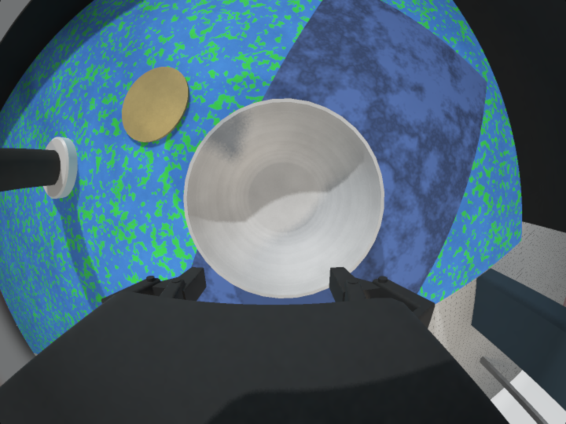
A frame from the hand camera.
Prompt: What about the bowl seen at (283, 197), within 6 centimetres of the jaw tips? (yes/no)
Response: no

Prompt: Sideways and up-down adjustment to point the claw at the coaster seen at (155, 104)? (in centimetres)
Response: Shift 13.2 centimetres to the left and 14.4 centimetres up.

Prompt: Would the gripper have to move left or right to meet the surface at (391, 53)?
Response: right

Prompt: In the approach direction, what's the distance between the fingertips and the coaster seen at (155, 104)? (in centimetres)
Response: Roughly 9.9 centimetres ahead of the tips.

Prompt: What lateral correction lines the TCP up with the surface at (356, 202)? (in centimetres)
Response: About 7.7 centimetres to the right, I think.

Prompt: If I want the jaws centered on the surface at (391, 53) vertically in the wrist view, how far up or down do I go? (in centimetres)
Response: Shift 21.6 centimetres up to line up.

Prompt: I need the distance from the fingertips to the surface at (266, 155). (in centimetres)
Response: Estimated at 12.7 centimetres.

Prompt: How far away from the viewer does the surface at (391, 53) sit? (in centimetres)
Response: Around 19.2 centimetres.

